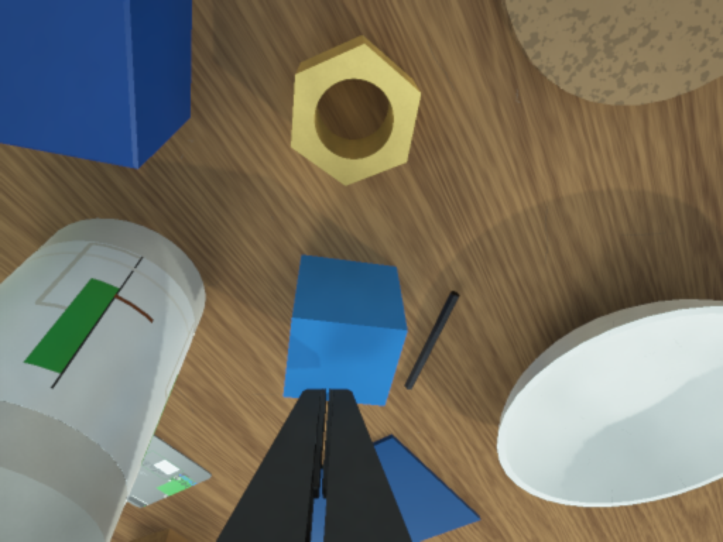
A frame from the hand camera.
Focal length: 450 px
How far are you from the bottle? Measure from the fingertips. Answer in millimetres. Answer: 66 millimetres
How far should you strafe to line up with the nut (millimetres)? Answer: 12 millimetres to the right
What forward advance puts the fingertips level with the bowl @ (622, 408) (millimetres)? Answer: 40 millimetres
Compared with the jaws, is the block @ (95, 76) on the left or the right? Answer: left
Quick one: lateral offset from the jaws to the bowl (millimetres)? Answer: 131 millimetres to the right
What's the lateral misalignment of the block @ (345, 329) relative to the jaws (millimetres)? Answer: 6 millimetres to the right
How far ahead of the fingertips is the nut, measured along the gripper's pointing direction (millimetres)? Answer: 32 millimetres
